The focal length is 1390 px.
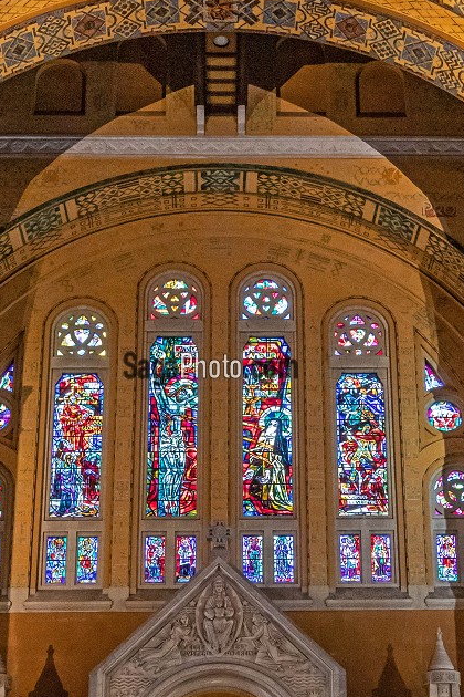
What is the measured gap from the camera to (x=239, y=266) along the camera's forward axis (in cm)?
2728

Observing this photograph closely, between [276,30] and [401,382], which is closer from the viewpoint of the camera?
[276,30]

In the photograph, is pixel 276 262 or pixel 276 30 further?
pixel 276 262

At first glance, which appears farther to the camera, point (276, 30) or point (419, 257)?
point (419, 257)

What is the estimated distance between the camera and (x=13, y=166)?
1024 inches

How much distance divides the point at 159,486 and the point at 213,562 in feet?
9.12

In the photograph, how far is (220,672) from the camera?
74.3 feet

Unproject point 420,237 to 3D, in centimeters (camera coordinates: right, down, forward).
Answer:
(352, -207, 2600)

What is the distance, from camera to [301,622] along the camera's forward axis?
965 inches

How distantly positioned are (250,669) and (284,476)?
170 inches

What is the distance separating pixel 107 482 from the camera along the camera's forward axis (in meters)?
25.5

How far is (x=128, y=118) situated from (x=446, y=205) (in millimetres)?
6203

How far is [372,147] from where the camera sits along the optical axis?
26.0 meters

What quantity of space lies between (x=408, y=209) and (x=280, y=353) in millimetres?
3659

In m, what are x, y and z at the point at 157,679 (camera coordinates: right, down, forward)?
(-1.21, 5.38, 22.47)

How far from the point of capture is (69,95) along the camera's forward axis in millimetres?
26699

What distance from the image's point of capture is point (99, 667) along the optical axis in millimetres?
22662

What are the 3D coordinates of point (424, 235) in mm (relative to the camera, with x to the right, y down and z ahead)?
(3579, -2101, 25857)

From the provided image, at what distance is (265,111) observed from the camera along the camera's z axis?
26.2 meters

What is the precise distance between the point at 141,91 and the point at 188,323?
4.53 metres

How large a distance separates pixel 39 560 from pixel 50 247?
6064mm
